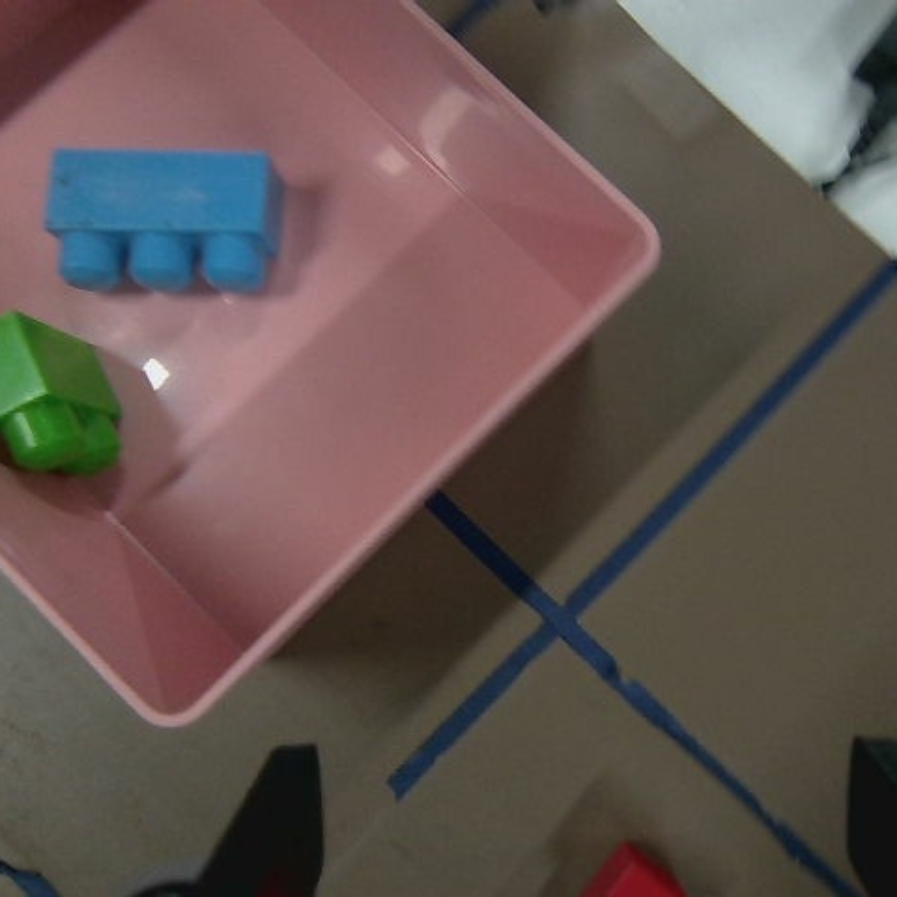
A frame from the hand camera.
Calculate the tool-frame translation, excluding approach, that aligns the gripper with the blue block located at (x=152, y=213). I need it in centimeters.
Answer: left 16.9 centimeters, up 13.4 centimeters
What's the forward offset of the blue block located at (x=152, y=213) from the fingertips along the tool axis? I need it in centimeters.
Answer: 22.9 centimeters
